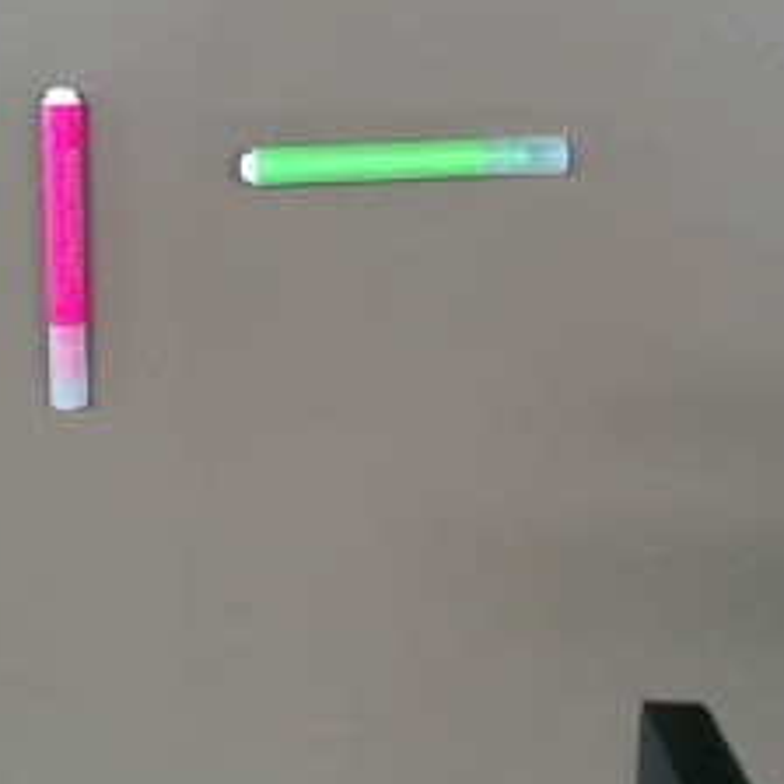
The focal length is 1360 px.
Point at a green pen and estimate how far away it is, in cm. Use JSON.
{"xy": [411, 159], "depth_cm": 55.4}
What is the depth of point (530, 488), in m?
0.580
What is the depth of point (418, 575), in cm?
58.6
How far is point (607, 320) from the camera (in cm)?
56.9
